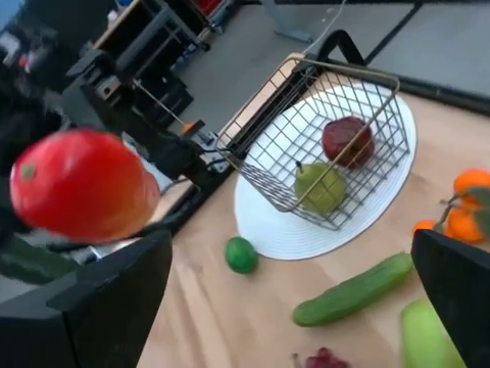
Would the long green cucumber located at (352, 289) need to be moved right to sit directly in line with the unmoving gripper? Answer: no
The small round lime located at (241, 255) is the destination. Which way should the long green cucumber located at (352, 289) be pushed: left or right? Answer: left
